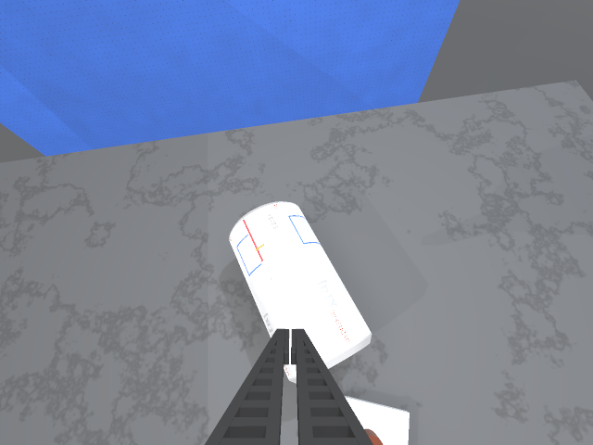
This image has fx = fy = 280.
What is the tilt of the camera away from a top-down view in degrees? 25
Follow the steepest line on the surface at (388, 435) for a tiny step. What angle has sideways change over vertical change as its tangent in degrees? 90
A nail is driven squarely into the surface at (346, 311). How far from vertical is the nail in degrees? 43
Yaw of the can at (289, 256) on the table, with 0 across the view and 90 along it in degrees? 63
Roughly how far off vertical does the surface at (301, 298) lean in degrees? 88
